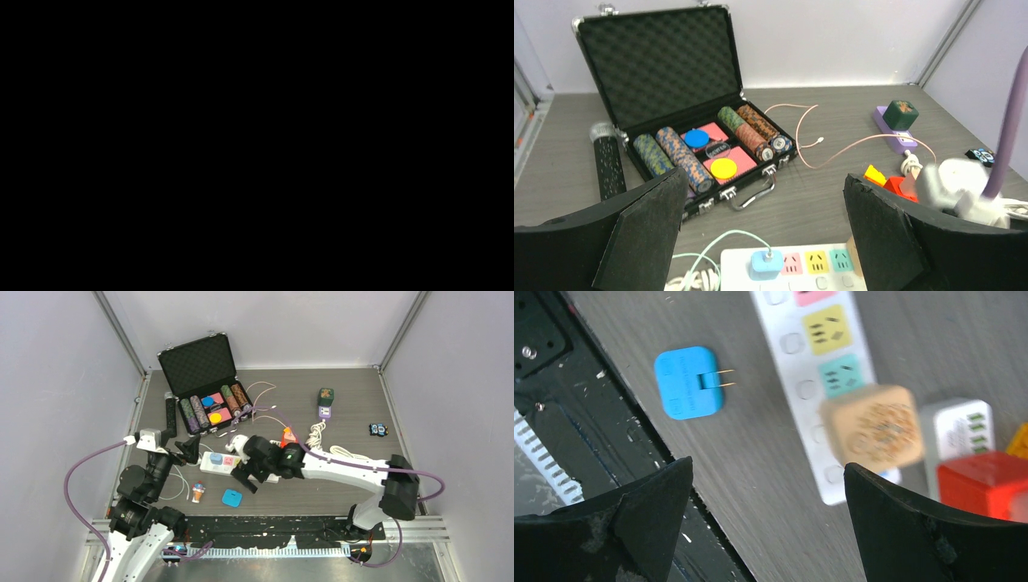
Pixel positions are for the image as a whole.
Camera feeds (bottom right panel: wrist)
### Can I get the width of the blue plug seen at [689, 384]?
5.8 cm

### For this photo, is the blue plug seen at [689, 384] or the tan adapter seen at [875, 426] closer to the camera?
the tan adapter

